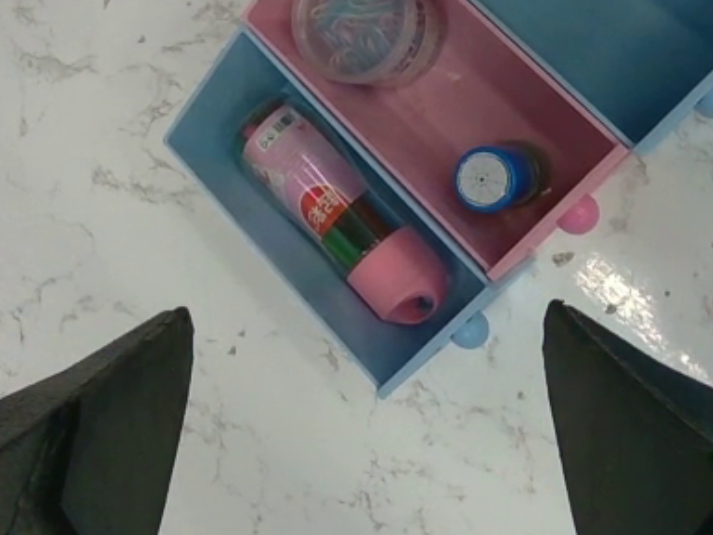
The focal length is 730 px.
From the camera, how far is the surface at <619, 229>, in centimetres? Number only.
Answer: 34.6
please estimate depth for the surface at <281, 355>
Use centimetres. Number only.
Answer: 43.5
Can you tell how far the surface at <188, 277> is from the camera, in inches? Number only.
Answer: 17.9
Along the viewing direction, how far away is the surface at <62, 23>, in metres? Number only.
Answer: 0.468
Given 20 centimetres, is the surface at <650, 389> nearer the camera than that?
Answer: yes
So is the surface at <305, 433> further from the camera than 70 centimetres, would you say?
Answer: no
